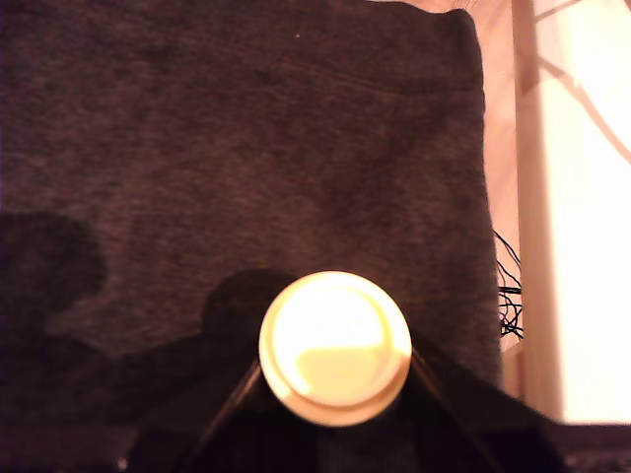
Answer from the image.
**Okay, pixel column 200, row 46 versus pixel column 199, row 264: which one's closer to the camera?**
pixel column 199, row 264

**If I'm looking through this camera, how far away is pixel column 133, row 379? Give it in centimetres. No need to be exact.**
13

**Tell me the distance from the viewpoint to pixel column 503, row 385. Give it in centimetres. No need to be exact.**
14

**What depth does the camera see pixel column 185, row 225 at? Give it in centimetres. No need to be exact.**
15

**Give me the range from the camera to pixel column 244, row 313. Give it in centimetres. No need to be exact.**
14

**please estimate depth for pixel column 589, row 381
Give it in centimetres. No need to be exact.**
15

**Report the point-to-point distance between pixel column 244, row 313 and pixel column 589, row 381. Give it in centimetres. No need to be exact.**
12

